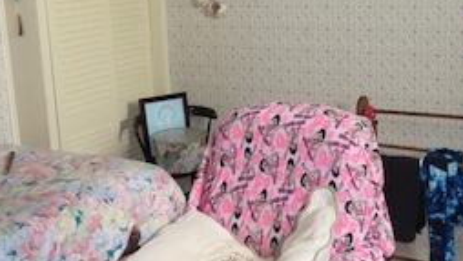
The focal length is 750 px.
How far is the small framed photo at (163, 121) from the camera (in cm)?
380.1
